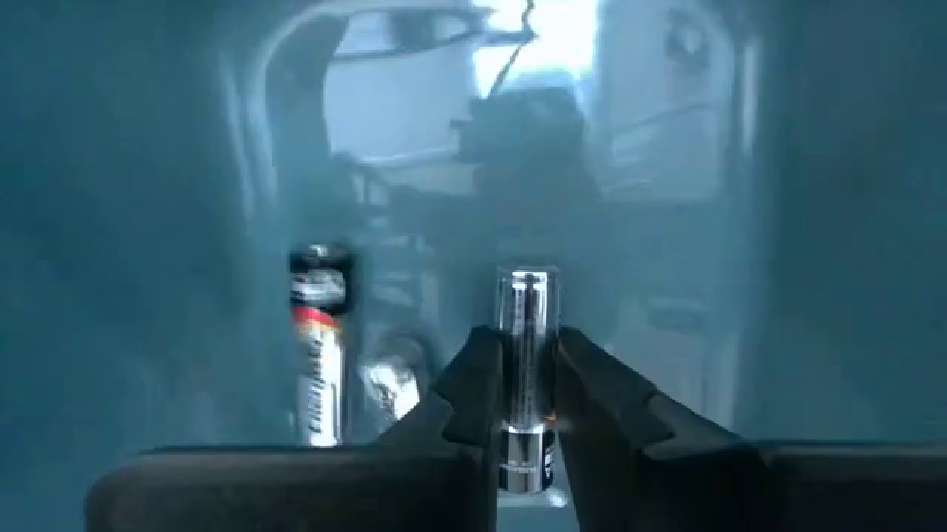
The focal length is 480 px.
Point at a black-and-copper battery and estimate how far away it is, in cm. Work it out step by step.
Position in the image: (527, 285)
Edge pixels: (527, 268), (527, 492)
Apparent size = 492 - 268 = 224 px
True size ≈ 4.7 cm
Distance = focal length × true size / apparent size = 480 × 4.7 / 224 = 10.1 cm
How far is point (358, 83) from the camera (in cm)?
11.0
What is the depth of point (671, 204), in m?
0.112
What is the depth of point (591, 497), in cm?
7.1
